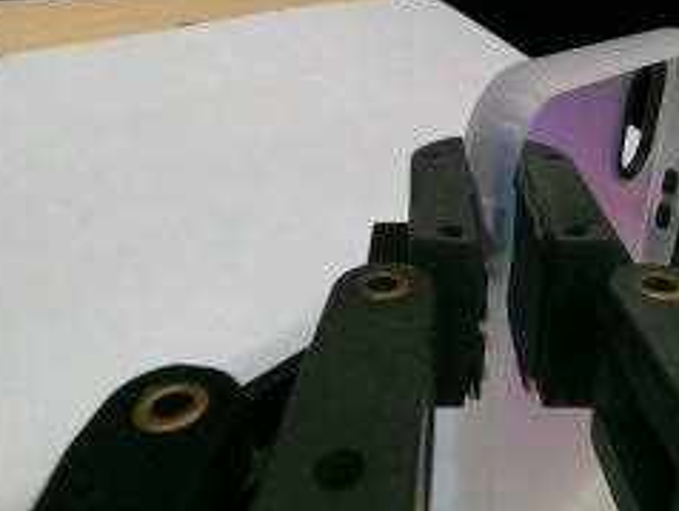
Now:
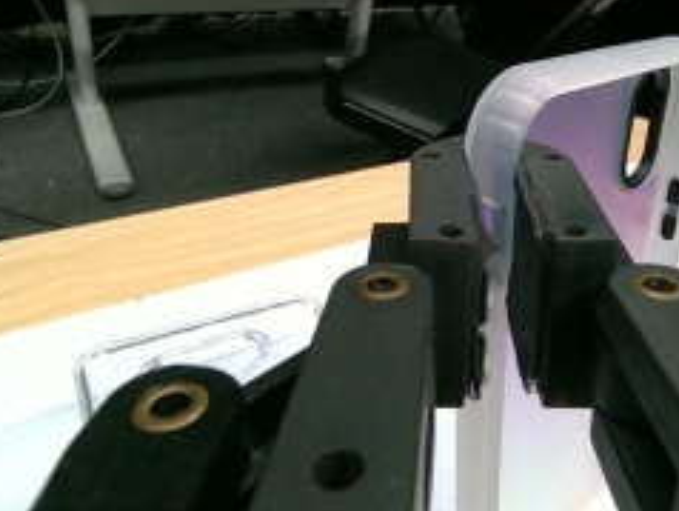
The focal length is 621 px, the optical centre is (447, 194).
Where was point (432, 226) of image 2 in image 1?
on the gripper
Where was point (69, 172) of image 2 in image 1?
out of view
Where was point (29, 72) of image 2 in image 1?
out of view
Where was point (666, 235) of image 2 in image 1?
moved
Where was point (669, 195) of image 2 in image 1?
moved
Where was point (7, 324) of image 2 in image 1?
out of view
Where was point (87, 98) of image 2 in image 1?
out of view
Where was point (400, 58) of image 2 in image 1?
out of view
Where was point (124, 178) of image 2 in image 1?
out of view
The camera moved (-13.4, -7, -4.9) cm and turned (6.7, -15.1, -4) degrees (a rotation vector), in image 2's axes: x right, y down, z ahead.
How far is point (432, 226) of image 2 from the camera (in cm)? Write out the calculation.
Match in image 1: it moves with the camera, so can't triangulate
Depth ~ 8.6 cm
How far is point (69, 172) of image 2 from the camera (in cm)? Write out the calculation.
Match in image 1: out of view, so can't triangulate
Depth ~ 137.9 cm
